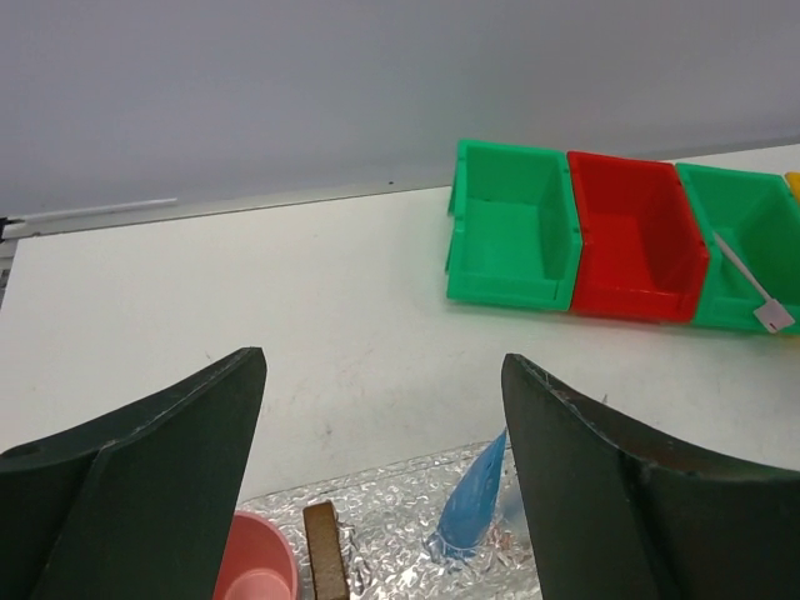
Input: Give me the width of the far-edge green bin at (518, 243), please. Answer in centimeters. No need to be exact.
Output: 12 cm
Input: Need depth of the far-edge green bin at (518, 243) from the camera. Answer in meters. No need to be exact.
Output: 0.56 m
